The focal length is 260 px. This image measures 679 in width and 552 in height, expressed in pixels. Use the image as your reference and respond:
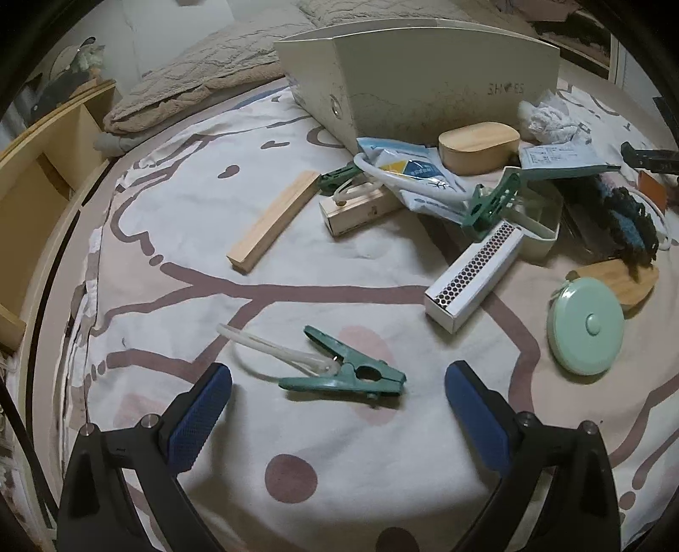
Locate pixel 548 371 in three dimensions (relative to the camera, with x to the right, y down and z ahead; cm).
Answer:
(10.0, 3.8, 9.0)

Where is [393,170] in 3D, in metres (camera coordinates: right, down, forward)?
(0.034, -0.074, 0.145)

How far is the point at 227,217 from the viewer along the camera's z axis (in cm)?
19.4

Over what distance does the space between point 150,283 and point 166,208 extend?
103 millimetres

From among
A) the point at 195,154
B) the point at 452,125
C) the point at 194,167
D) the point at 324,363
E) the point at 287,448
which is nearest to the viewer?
the point at 287,448

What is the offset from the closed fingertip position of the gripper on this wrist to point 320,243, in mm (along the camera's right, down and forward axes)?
(-10, -65, 31)

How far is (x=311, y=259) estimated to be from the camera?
0.510 feet

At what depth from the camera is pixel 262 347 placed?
0.415 ft

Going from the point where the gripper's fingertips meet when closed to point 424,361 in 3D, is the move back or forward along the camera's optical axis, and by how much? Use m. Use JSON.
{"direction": "back", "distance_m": 0.022}

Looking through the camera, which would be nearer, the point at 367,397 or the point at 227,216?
the point at 367,397

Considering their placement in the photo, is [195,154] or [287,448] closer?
[287,448]

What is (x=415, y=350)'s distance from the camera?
0.369 ft

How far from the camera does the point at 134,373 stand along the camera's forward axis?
12.1 centimetres

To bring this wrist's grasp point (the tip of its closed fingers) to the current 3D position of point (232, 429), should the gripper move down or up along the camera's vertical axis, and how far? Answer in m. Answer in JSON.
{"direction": "down", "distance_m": 0.030}

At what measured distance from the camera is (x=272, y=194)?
0.200 meters

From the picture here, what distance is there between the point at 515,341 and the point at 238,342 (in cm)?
14.1

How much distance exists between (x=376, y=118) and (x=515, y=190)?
0.120 m

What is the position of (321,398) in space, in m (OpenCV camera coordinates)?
(-0.007, 0.047, 0.108)

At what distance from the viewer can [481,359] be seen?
10.3cm

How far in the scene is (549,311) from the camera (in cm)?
10.0

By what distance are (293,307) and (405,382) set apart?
0.228 feet

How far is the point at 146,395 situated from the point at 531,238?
0.233 meters

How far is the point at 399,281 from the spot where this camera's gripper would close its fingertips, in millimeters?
52

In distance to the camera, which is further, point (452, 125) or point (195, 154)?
point (195, 154)

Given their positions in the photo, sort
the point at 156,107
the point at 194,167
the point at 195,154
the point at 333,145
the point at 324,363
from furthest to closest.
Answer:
1. the point at 156,107
2. the point at 195,154
3. the point at 194,167
4. the point at 333,145
5. the point at 324,363

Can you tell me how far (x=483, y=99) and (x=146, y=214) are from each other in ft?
1.205

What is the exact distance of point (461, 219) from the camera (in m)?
0.123
